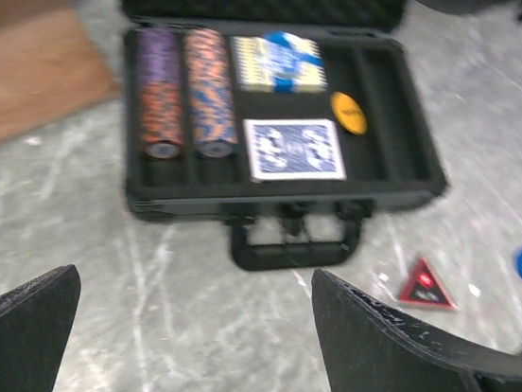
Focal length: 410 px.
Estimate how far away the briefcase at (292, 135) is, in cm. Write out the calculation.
Actual size ≈ 32.7 cm
Edge pixels: (126, 135), (431, 135)
Size in the image = 431 - 126 = 305 px
Distance = focal length · actual size / size in the image = 410 · 32.7 / 305 = 44.0 cm
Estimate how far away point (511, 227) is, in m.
0.48
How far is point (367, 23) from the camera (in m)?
0.49
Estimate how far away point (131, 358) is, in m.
0.37
